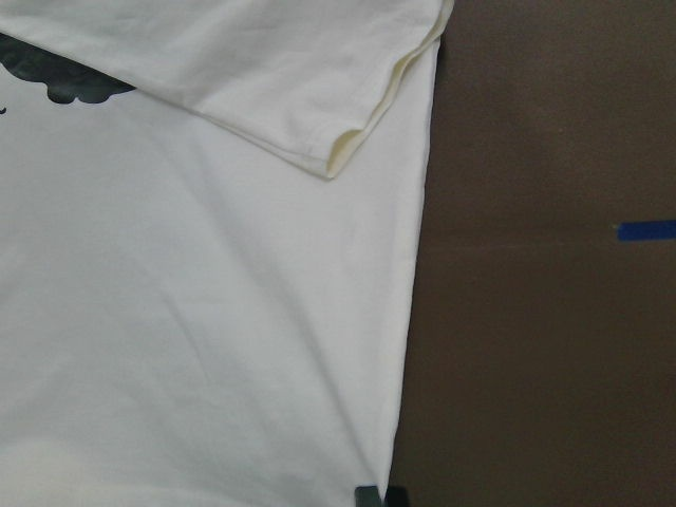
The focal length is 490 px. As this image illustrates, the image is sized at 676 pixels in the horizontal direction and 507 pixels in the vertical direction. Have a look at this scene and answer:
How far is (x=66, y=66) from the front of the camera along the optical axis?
30.9 centimetres

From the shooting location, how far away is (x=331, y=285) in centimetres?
27.9

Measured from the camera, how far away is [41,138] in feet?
1.053

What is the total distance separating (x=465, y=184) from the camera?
10.63 inches

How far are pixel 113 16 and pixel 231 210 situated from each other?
0.453ft

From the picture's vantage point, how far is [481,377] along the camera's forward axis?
285mm

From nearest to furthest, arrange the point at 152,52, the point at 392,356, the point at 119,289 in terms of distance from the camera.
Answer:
1. the point at 392,356
2. the point at 152,52
3. the point at 119,289

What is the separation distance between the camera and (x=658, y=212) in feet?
0.814

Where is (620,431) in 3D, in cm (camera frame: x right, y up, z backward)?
(15.7, -10.0, -27.2)

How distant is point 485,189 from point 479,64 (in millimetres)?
65

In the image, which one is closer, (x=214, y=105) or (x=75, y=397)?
(x=214, y=105)

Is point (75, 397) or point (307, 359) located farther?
point (75, 397)

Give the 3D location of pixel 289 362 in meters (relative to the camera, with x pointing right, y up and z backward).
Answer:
(-0.028, -0.064, -0.280)

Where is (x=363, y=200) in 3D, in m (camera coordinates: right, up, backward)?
(0.014, 0.030, -0.280)

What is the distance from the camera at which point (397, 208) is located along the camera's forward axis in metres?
0.274

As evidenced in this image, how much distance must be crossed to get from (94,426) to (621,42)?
0.371m

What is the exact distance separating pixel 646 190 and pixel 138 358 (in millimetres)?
306

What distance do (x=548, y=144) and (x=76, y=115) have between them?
28.5 cm

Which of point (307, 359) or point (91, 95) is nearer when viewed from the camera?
point (307, 359)

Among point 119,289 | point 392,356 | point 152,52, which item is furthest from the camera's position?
point 119,289

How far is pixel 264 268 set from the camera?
11.23 inches

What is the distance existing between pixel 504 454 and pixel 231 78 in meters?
0.276

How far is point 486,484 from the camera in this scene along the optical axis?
0.980ft
